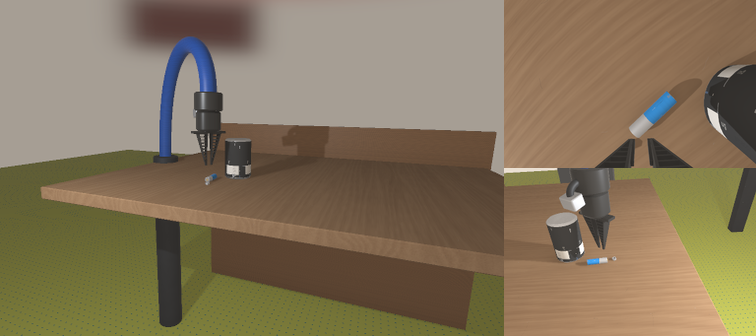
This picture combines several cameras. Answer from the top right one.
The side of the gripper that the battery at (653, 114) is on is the right.
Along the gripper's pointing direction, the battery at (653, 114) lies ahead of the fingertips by 30 millimeters.
